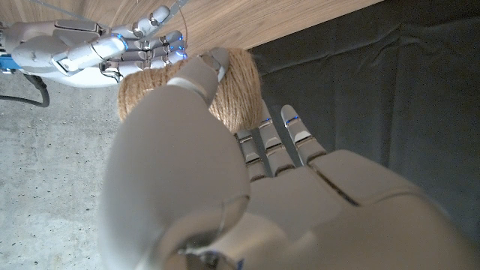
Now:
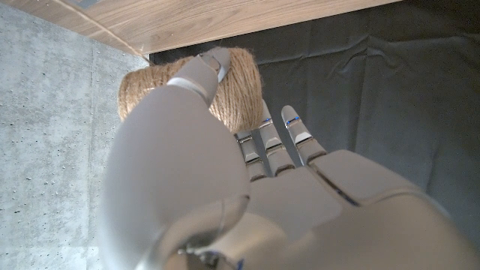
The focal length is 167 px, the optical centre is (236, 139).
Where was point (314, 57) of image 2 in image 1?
[341, 54]
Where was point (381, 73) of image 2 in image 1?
[418, 62]
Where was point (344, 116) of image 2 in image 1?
[376, 111]
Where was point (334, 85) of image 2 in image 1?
[363, 80]
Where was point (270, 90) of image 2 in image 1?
[297, 91]
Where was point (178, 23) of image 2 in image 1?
[212, 41]
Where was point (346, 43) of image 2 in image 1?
[376, 36]
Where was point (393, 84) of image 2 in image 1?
[433, 72]
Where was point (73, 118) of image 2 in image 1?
hidden
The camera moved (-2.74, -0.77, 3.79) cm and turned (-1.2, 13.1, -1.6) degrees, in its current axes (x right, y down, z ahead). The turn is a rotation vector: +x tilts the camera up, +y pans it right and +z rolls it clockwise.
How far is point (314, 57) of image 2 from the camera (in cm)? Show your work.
In image 1: (341, 54)
Lens distortion: small, but non-square pixels can throw off triangulation
Depth ≈ 37.6 cm
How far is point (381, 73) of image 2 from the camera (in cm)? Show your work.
In image 1: (418, 62)
Lens distortion: small, but non-square pixels can throw off triangulation
Depth ≈ 31.4 cm
